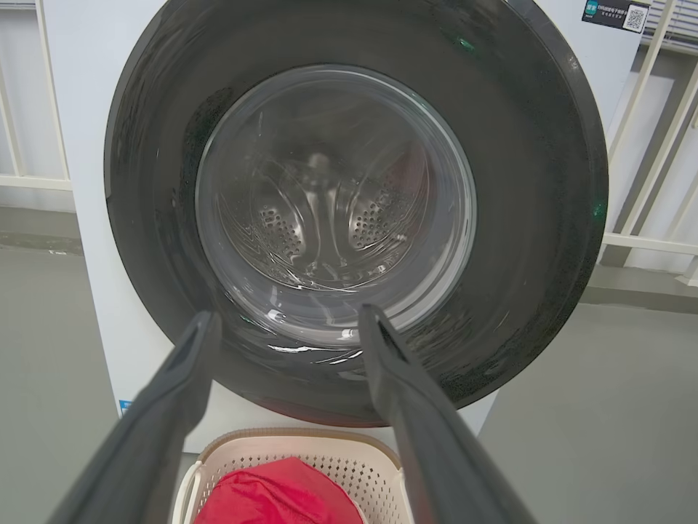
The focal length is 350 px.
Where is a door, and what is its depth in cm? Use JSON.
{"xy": [155, 188], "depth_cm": 37.4}
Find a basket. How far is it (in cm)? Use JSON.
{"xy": [301, 439], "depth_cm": 50.0}
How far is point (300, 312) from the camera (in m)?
0.461
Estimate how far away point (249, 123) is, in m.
0.373
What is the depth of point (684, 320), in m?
1.169
